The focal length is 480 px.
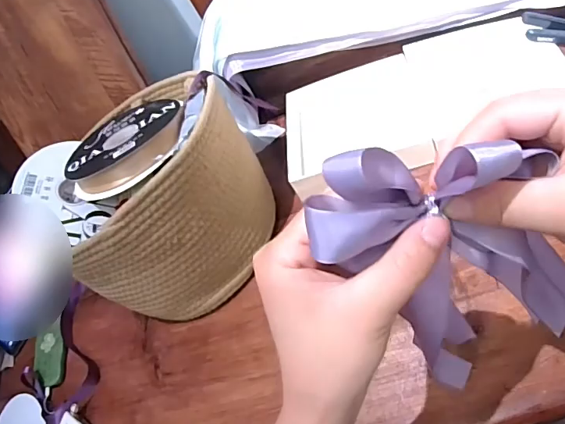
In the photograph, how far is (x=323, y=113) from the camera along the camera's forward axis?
67.0 cm

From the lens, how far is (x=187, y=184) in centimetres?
47.5

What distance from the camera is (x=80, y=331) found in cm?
70.2

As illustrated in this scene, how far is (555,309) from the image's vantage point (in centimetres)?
29.7

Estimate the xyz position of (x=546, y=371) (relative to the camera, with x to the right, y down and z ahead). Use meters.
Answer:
(0.230, 0.140, 0.362)

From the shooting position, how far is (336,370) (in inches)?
8.13

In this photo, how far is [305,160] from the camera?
0.680m

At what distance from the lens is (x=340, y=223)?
0.659 feet

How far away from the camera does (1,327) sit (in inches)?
32.07

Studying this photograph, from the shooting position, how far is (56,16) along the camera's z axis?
581mm
